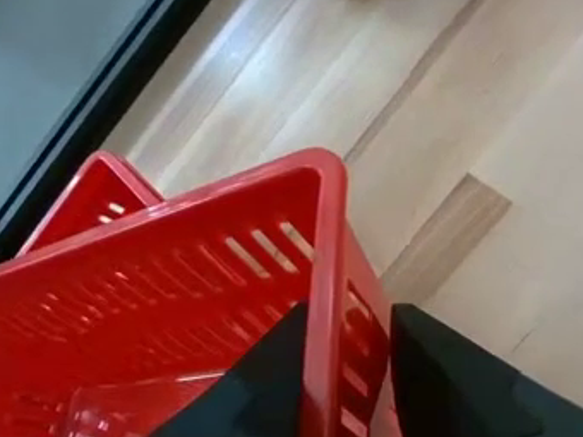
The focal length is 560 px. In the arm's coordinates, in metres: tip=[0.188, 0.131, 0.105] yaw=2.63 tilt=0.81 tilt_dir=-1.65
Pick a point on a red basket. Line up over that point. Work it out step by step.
Red basket: pixel (62, 350)
Where the gripper would land: (356, 326)
Gap right in the image ~ -0.123 m
Gap up in the image ~ 0.009 m, after correcting for the viewing angle (in raw pixels, the point is below the landing spot)
Image right, in the arm's axes = (cos(yaw), sin(yaw)) = (cos(2.63), sin(2.63)) = (-0.872, 0.490)
Image up, in the arm's axes = (-sin(yaw), cos(yaw)) = (-0.490, -0.872)
Move = gap right * image right + gap up * image up = -0.123 * (-0.872, 0.490) + 0.009 * (-0.490, -0.872) = (0.103, -0.068) m
Target = tip + move = (0.188, 0.131) + (0.103, -0.068) = (0.291, 0.063) m
Length of the move = sqrt(0.103**2 + (-0.068)**2) = 0.123 m
Lined up already (within 0.02 m)? 0.123 >= 0.02, so no
